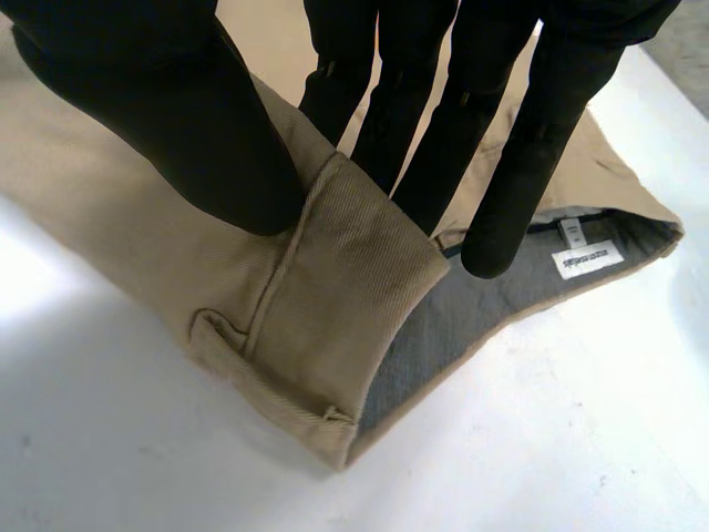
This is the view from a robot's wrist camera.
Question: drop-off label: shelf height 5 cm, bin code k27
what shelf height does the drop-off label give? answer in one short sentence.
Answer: the label gives a shelf height of 5 cm.

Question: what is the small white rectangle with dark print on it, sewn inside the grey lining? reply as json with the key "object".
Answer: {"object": "clothing label"}

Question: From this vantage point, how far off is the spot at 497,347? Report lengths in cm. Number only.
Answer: 20.6

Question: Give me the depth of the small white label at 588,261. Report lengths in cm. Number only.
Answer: 26.3

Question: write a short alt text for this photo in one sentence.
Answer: a black robotic hand reaches over a tan garment lying on a white surface.

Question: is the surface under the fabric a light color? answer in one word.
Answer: yes

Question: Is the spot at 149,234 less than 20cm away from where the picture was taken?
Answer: yes

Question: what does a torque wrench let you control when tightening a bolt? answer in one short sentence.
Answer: it lets you control how much twisting force is applied to the bolt.

